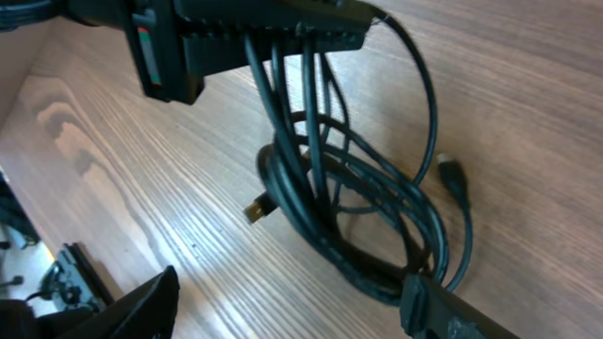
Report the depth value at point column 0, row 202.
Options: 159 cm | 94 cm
159 cm

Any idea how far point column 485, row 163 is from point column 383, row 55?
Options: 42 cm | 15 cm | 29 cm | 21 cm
15 cm

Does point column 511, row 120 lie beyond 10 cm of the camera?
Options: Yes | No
Yes

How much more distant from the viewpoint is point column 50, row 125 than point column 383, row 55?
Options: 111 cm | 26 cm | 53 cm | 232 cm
26 cm

